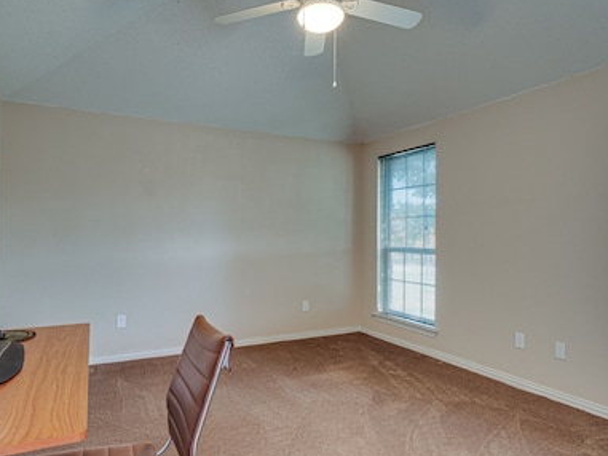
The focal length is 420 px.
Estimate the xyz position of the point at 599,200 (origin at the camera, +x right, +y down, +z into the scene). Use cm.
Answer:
(199, -18, 290)

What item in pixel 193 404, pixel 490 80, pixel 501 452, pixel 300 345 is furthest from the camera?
pixel 300 345

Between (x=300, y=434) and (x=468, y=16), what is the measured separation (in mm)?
3066

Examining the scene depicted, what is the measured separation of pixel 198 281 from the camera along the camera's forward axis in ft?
13.9

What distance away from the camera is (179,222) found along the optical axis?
164 inches

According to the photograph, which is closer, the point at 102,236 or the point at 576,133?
the point at 576,133

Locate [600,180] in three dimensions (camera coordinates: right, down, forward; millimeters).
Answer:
(1997, -304, 2902)

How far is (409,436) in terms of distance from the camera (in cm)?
248

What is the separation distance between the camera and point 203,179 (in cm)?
431

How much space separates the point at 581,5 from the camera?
8.78 feet

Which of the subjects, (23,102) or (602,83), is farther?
(23,102)

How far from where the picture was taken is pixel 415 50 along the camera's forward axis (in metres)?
3.56

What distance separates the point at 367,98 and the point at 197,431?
12.9 feet

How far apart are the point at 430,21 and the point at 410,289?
256 centimetres

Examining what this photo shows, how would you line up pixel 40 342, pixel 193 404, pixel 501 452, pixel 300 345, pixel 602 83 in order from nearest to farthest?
pixel 193 404 → pixel 40 342 → pixel 501 452 → pixel 602 83 → pixel 300 345

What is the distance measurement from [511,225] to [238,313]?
2.76 m

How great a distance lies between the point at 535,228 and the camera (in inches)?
130

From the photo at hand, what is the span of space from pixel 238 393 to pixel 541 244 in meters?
2.59

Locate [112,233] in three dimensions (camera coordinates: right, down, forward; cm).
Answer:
(-181, 7, 386)

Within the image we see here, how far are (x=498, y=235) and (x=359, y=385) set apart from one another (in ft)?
5.60

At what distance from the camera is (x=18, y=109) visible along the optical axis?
3.54m

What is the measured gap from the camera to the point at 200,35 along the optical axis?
3475 millimetres

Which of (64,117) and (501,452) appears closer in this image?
(501,452)
